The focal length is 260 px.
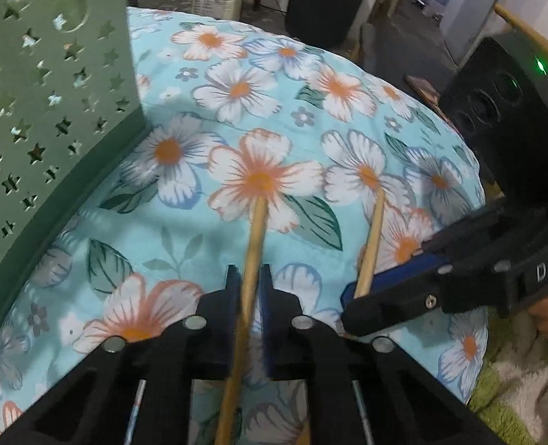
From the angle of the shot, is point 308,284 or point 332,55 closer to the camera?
point 308,284

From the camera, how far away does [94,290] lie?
10.1 centimetres

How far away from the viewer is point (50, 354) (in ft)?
0.26

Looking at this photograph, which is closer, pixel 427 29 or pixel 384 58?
pixel 384 58

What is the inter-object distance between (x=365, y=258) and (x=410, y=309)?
45mm

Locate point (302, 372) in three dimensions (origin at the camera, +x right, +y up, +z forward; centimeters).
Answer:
(1.0, -4.7, 7.2)

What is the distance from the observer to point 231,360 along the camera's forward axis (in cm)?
7.2

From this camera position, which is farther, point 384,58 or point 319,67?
point 384,58

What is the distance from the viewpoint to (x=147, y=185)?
13.0 centimetres

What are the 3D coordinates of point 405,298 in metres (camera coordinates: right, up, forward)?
(0.055, -0.032, 0.096)

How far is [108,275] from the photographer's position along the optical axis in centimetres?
10.6

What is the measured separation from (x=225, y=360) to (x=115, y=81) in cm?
13.7

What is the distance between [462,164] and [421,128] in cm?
5.6

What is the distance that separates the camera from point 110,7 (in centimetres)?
6.7

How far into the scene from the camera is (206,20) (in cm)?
21.0

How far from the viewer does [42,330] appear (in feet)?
0.28

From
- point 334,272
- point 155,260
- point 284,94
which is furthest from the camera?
point 284,94

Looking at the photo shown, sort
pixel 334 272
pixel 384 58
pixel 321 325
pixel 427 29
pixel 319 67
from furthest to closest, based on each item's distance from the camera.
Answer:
pixel 427 29, pixel 384 58, pixel 319 67, pixel 334 272, pixel 321 325

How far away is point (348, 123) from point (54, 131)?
18.8 cm

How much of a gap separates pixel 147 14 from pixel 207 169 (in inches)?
9.49

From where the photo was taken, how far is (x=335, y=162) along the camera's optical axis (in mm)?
164

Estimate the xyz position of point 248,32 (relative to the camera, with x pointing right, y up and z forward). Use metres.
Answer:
(-0.021, 0.188, 0.209)

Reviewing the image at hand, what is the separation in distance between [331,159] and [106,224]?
5.50 inches
